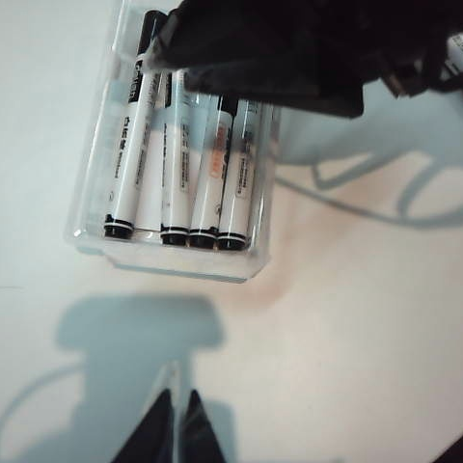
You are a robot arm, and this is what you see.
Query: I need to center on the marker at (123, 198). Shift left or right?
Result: Left.
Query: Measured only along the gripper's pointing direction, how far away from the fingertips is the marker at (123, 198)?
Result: Roughly 0.153 metres.
